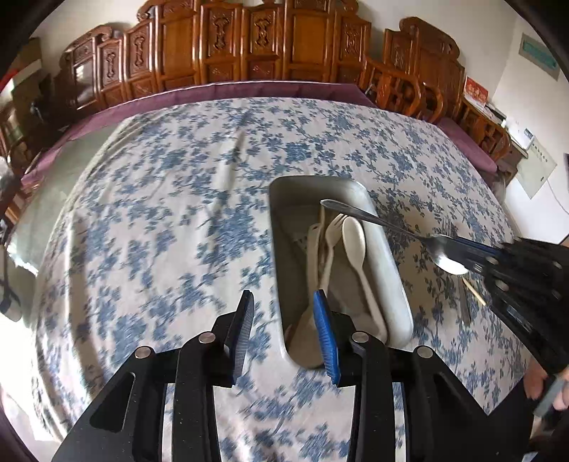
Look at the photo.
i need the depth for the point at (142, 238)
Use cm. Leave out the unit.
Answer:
25.5
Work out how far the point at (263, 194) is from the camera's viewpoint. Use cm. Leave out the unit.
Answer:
30.8
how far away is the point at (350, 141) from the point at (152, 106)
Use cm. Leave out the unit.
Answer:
93.1
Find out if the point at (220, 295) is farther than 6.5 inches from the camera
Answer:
Yes
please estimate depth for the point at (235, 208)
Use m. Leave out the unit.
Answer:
0.292
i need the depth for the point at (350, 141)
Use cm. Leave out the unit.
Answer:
41.4
